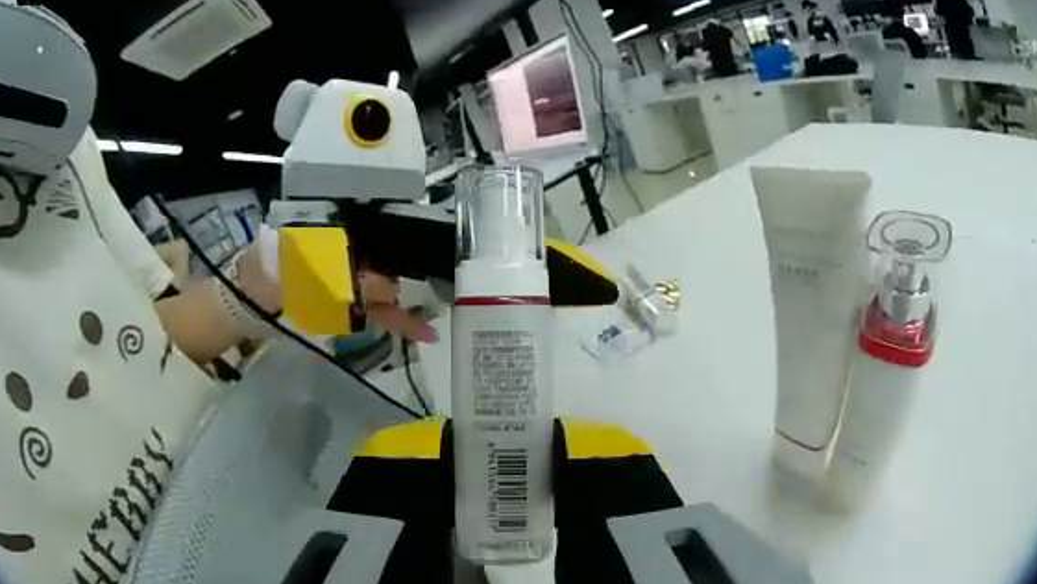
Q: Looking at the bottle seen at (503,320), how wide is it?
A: 27 millimetres
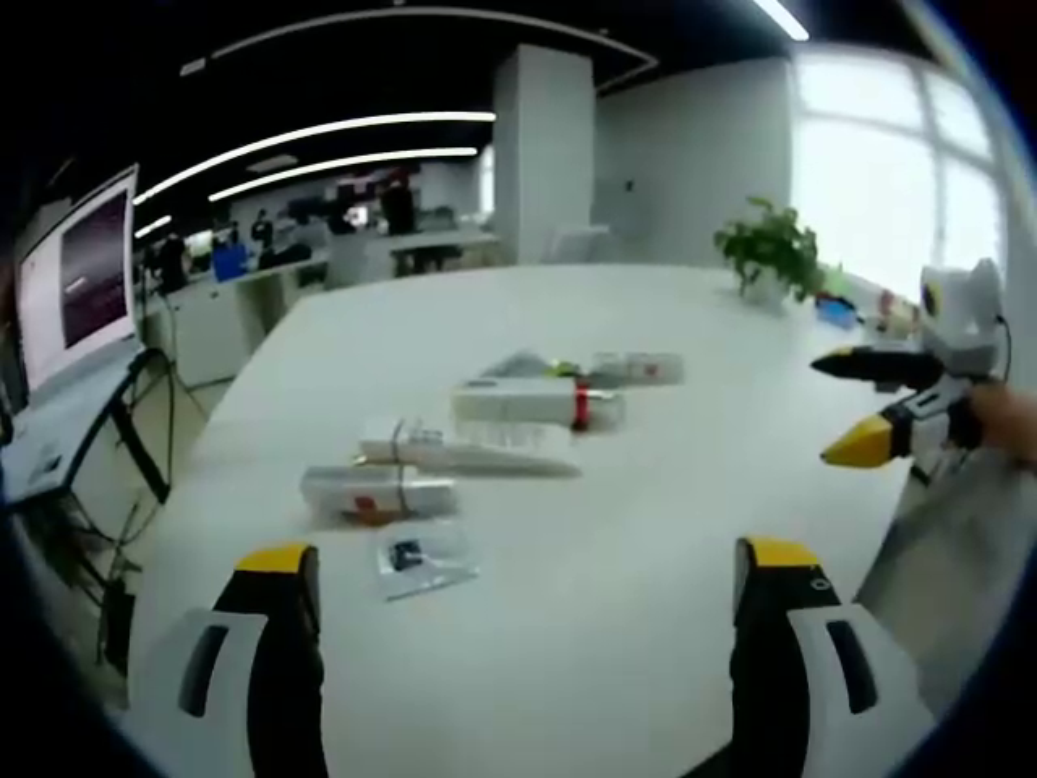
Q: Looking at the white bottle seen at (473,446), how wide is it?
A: 43 millimetres
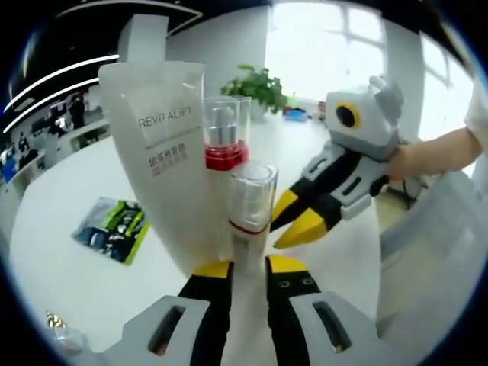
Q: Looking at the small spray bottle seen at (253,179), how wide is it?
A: 30 millimetres
